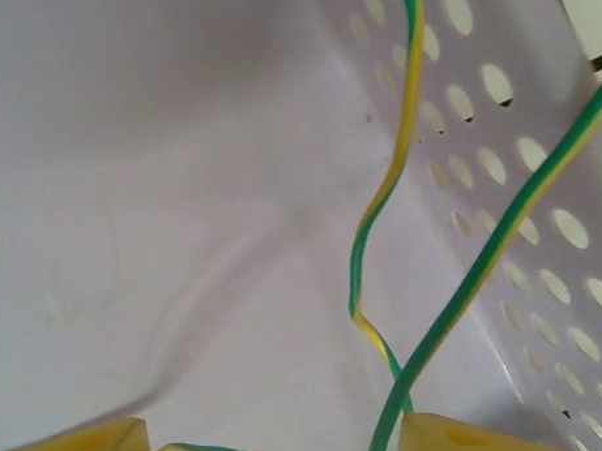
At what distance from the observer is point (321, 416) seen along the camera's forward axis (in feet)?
0.537

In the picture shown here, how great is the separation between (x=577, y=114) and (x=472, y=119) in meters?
0.031

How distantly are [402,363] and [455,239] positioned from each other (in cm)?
4.3

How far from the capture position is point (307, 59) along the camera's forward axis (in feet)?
0.514

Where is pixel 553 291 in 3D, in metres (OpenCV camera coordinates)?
(0.057, 0.015, 0.120)

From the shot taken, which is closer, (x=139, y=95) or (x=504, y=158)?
(x=504, y=158)

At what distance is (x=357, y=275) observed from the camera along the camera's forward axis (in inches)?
6.36

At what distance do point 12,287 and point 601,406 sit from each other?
0.548 ft

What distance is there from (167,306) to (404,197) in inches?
3.17

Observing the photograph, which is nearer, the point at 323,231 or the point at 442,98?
the point at 442,98

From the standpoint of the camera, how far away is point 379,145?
15.8cm

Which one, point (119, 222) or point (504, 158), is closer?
point (504, 158)

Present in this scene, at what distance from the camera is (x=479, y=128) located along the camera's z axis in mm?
113

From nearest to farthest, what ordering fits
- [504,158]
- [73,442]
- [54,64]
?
1. [73,442]
2. [504,158]
3. [54,64]

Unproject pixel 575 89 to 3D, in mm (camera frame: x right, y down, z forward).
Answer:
(43, -21, 85)

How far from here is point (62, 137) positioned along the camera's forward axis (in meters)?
0.154

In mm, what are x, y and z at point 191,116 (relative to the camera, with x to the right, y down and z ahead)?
(-33, -33, 156)

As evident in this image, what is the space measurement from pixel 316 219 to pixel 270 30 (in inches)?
2.28

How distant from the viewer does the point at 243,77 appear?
15.6 cm

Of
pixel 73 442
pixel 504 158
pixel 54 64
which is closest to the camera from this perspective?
pixel 73 442

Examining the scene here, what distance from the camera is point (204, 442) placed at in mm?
162

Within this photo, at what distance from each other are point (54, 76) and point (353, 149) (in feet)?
0.306

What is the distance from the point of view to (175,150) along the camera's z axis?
15.6 cm
